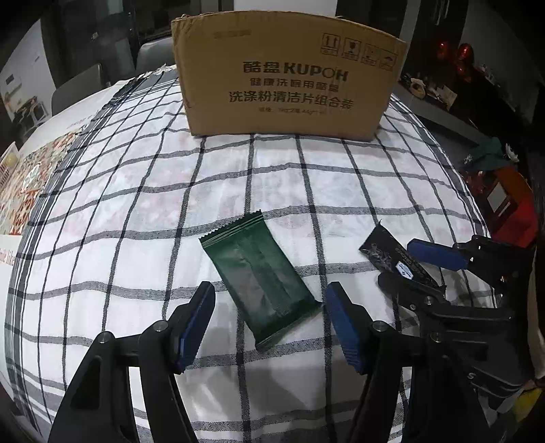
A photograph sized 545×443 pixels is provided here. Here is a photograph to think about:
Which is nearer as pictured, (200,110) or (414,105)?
(200,110)

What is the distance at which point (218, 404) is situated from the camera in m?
0.10

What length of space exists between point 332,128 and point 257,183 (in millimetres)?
121

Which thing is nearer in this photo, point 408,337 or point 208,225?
point 408,337

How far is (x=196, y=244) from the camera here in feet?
0.52

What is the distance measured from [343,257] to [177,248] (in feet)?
0.43

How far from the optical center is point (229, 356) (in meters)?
0.12

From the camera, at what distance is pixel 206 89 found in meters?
0.17

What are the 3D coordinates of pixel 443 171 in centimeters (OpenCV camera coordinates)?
(26.7, -9.3, 23.0)

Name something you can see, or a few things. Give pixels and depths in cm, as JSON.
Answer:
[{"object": "dark green snack packet", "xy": [262, 279], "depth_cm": 13.8}, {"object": "checked cloth", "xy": [136, 190], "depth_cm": 18.4}, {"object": "brown cardboard box", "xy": [289, 78], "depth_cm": 16.4}]

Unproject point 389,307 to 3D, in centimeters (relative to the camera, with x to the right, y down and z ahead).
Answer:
(9.3, 5.9, 13.7)

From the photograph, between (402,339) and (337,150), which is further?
(337,150)

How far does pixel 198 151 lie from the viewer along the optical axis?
0.21 m

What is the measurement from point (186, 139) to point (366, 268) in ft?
0.79

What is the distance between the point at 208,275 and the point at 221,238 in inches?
1.16

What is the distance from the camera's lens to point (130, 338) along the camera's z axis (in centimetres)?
6.3

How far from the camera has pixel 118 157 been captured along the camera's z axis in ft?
0.70

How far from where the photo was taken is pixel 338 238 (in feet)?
0.55
